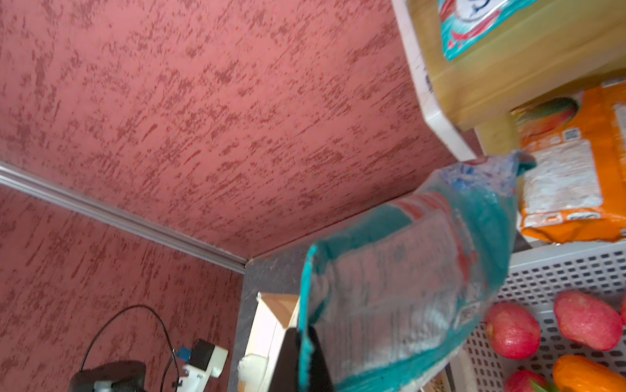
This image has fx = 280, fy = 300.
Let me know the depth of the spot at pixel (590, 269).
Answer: about 13.5 in
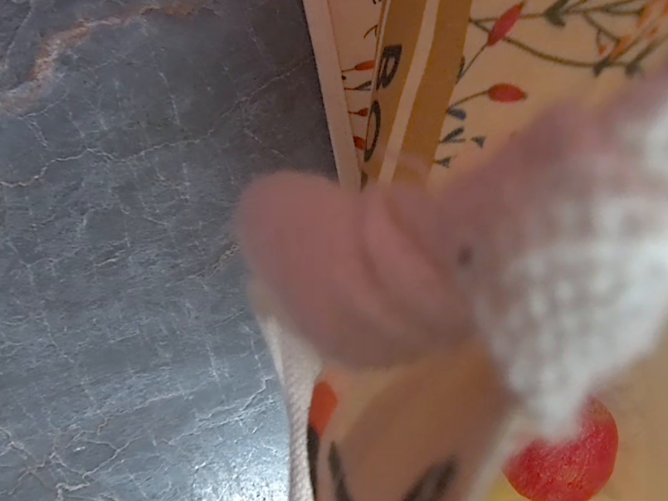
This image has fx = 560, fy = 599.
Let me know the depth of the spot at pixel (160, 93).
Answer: about 10.5 in
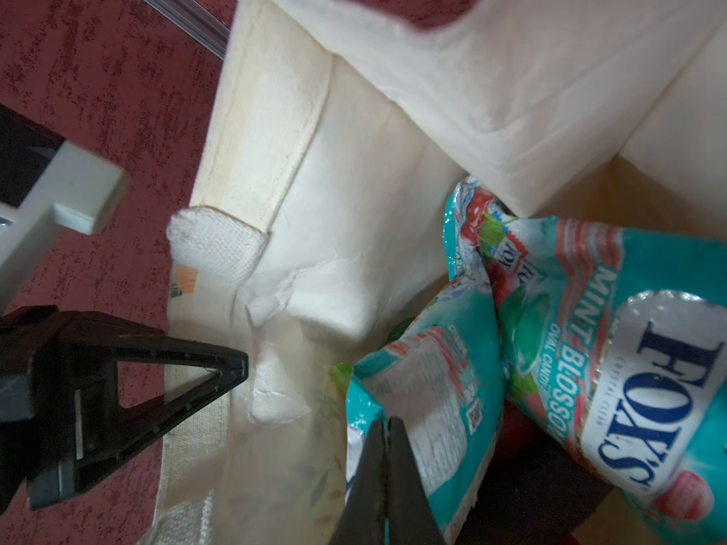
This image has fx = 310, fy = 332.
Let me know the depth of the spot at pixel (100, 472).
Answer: about 5.7 in
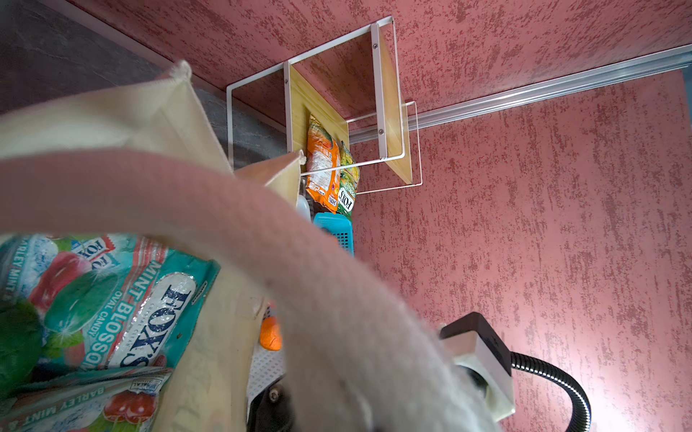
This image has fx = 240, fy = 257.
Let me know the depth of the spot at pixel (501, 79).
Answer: about 22.9 in
